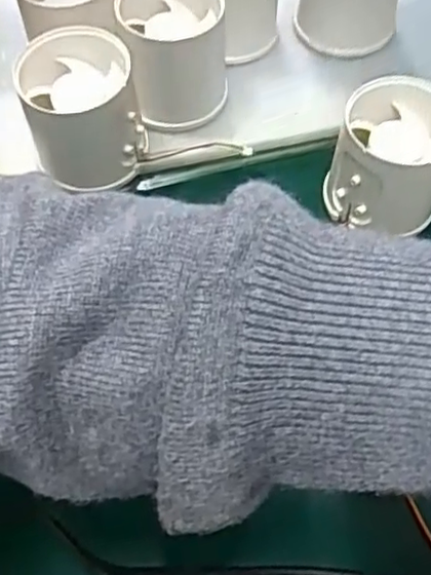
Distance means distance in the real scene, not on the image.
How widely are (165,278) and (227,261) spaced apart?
15 millimetres

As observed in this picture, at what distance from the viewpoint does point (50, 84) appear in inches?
12.46

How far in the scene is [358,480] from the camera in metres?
0.150

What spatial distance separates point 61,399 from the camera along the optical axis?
15.1 cm

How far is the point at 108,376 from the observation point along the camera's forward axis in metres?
0.148

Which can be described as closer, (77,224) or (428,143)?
(77,224)

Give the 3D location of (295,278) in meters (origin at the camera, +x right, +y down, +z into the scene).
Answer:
(0.017, -0.002, 0.145)

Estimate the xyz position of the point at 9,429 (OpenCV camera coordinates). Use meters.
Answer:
(-0.046, 0.032, 0.146)

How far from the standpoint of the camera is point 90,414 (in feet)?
0.499

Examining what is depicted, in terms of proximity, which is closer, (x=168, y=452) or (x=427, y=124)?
(x=168, y=452)

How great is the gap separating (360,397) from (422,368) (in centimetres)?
1.4

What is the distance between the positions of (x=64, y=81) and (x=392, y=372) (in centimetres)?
23.8

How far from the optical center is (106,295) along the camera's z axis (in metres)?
0.145

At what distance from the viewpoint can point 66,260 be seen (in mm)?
151

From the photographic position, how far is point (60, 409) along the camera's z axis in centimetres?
15.3

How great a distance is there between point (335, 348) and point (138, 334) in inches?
1.68

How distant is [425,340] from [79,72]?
0.791 ft

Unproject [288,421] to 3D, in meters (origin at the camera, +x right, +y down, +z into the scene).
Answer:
(0.016, 0.029, 0.144)

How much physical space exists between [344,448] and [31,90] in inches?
9.24

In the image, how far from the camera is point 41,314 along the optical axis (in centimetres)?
14.3
